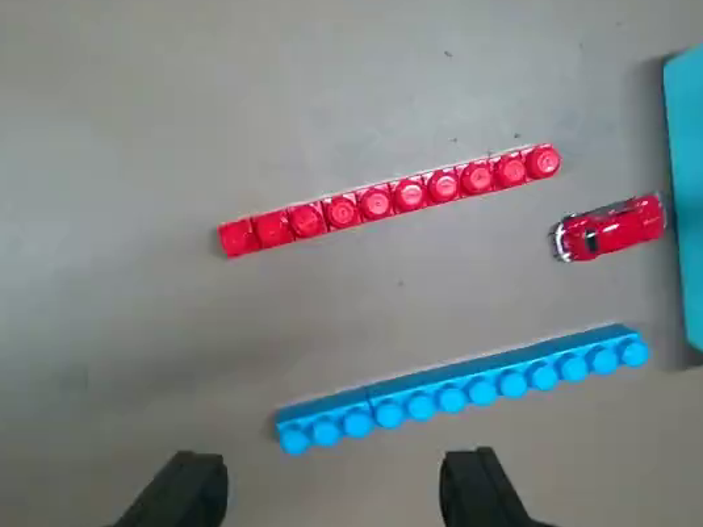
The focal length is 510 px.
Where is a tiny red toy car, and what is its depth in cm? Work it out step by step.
Position in the image: (611, 229)
Edges: (555, 245), (663, 213)
Size in the image = sqrt((663 - 555)^2 + (245 - 213)^2) = 113 px
Real size ≈ 10.7 cm
Depth = focal length * real size / size in the image = 510 * 10.7 / 113 = 48.3 cm
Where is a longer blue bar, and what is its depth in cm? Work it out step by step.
Position in the image: (461, 392)
Edges: (275, 434), (644, 339)
Size in the image = sqrt((644 - 275)^2 + (434 - 339)^2) = 381 px
Real size ≈ 38.3 cm
Depth = focal length * real size / size in the image = 510 * 38.3 / 381 = 51.3 cm
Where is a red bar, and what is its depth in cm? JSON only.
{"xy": [390, 199], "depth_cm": 45.4}
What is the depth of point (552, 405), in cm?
56.4
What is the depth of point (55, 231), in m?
0.48
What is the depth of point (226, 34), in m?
0.45
